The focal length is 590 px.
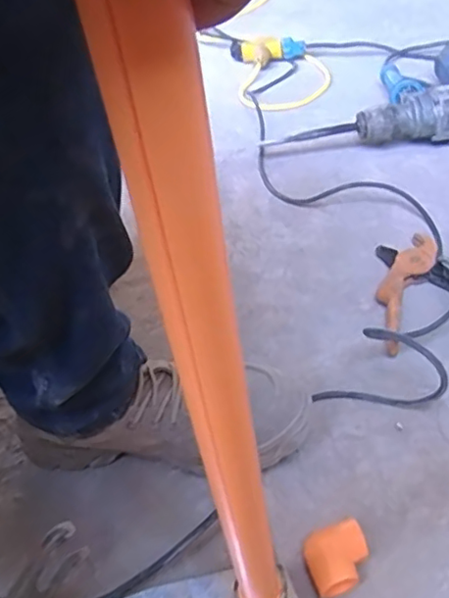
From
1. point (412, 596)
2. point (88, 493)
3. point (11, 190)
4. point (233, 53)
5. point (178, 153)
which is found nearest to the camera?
point (178, 153)

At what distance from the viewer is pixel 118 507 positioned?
1.811 feet

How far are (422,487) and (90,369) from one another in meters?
0.315

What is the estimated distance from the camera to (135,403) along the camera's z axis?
50.9 cm

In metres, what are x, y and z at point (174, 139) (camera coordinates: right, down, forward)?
(-0.012, -0.040, 0.151)

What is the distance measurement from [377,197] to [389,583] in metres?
0.538

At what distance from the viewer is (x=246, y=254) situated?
0.788 m

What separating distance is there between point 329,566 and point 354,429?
0.508ft

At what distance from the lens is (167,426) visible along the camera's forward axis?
51.4cm

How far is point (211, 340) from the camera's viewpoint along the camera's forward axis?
19.7 centimetres

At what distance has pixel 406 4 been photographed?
150.4 cm

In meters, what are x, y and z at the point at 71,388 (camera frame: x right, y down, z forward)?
(-0.108, 0.064, 0.436)

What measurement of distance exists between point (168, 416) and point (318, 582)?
0.182 metres

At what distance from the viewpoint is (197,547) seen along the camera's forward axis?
20.06 inches

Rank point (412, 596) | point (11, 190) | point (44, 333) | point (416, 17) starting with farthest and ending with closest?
point (416, 17) → point (412, 596) → point (44, 333) → point (11, 190)

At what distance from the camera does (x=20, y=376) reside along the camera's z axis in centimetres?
45.2

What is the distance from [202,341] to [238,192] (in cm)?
72.4

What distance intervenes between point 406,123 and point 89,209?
2.344 feet

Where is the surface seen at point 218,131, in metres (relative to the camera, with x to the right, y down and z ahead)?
(-0.009, -0.291, 1.044)

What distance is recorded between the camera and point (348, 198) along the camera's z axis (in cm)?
85.8

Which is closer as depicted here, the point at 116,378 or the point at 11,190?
the point at 11,190

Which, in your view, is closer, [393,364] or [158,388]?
[158,388]

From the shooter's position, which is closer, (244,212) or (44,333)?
(44,333)
